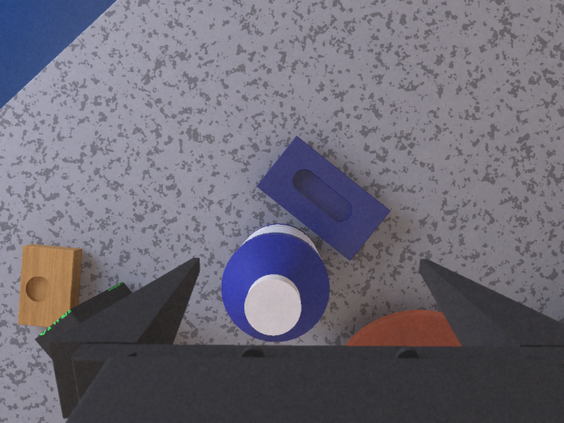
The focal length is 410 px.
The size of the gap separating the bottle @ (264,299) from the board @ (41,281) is 14cm.
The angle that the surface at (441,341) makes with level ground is 1 deg.
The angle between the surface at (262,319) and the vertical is 90 deg.
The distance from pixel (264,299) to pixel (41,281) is 24cm.
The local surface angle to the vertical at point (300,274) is 37 deg.
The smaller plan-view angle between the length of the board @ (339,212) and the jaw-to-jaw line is 38 deg.
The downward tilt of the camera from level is 87 deg.
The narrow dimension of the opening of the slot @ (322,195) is 2cm.
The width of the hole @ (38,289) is 2cm.
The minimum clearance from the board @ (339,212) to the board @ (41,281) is 16cm.
